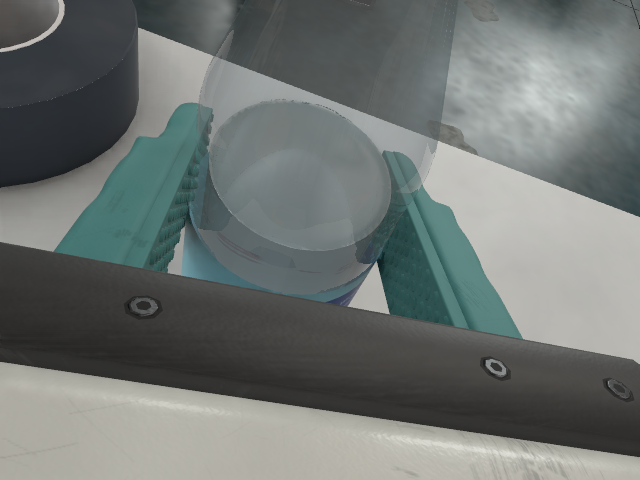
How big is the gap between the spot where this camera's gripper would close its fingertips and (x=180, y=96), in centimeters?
16.7

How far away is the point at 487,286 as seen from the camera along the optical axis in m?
0.118

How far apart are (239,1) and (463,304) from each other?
2311 mm

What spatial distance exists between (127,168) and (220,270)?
37 millimetres

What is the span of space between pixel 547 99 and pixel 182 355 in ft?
8.528

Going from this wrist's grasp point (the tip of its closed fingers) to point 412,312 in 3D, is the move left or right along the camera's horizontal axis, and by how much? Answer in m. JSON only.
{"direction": "right", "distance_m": 0.032}

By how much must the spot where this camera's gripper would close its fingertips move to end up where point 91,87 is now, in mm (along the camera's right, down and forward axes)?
(-96, -42, 56)

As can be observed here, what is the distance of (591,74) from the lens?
2.607 meters

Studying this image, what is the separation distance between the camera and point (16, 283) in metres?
0.065

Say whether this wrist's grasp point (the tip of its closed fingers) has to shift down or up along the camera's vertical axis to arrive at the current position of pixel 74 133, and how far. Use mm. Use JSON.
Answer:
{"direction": "up", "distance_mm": 23}

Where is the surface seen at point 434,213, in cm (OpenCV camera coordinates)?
(3.2, -0.7, 14.5)

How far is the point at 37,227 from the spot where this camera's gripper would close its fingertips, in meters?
0.138

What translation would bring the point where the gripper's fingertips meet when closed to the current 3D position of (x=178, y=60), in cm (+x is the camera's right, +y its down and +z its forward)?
(-8.3, -8.9, 15.5)

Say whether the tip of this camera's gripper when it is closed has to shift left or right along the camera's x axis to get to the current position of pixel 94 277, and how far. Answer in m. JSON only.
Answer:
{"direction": "left", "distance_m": 0.021}

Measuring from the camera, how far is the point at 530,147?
2095mm

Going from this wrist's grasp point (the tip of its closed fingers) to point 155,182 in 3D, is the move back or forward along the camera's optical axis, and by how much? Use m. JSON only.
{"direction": "back", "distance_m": 0.066}

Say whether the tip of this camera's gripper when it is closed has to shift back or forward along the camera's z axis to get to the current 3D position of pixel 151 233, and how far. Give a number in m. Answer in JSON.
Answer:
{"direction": "back", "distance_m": 0.082}

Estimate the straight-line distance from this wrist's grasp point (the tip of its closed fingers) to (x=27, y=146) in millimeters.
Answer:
136

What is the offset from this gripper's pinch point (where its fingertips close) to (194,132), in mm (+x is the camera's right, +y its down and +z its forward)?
(-27, -3, -33)

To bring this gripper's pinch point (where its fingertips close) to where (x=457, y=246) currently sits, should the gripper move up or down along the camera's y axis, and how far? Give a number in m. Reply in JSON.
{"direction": "down", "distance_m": 0.030}
